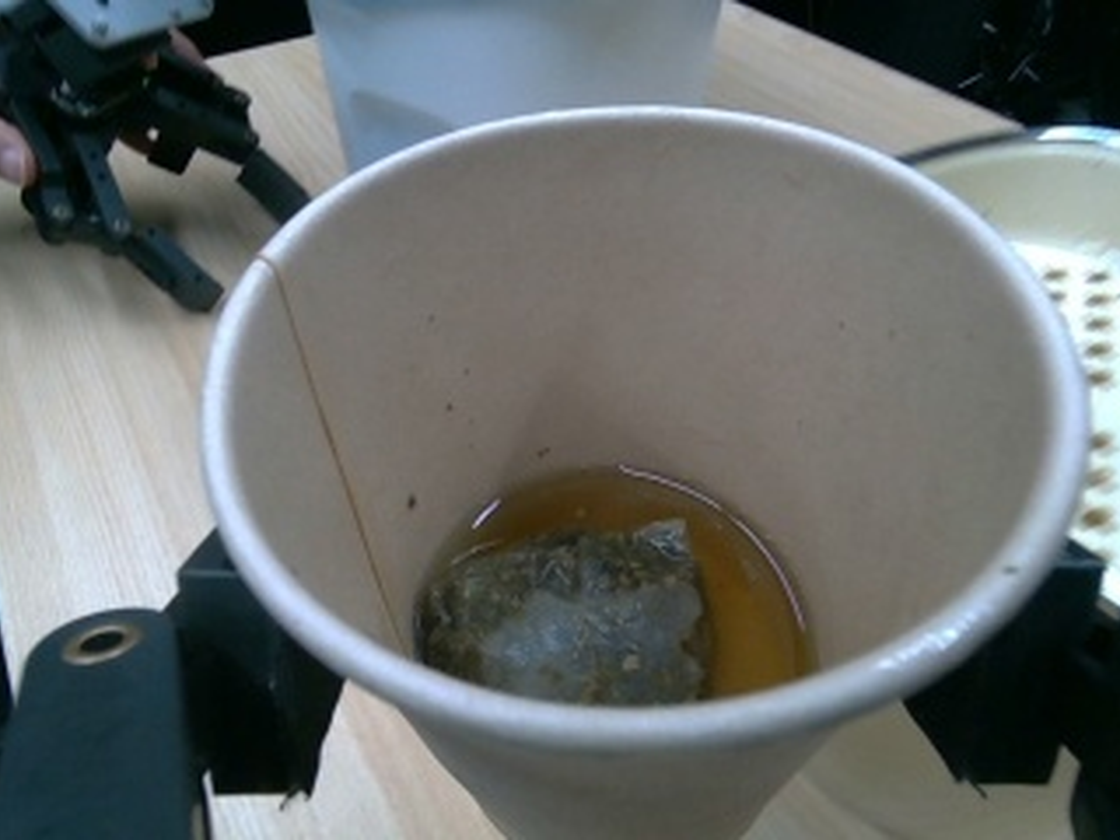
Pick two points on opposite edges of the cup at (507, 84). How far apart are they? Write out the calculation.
True size ≈ 17.6 cm
Opposite edges: (330, 84), (701, 84)
Size in pixels = 701 − 330 = 371 px
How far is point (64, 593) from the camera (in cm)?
25.2
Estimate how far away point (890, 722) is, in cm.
17.5
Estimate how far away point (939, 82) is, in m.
1.60
